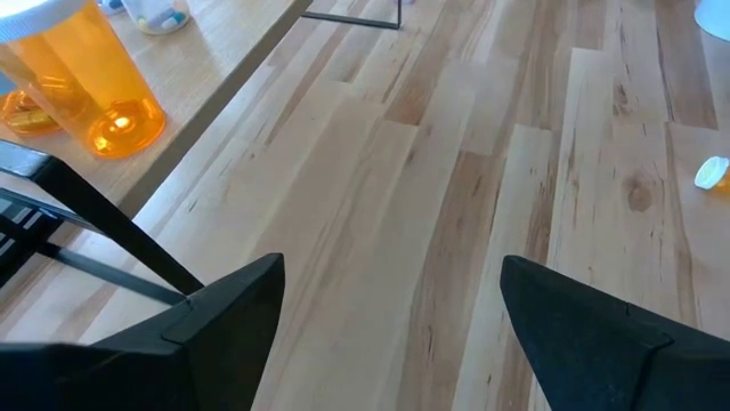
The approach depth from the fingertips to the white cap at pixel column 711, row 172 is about 19.7 cm.
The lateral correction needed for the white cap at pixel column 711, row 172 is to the right.
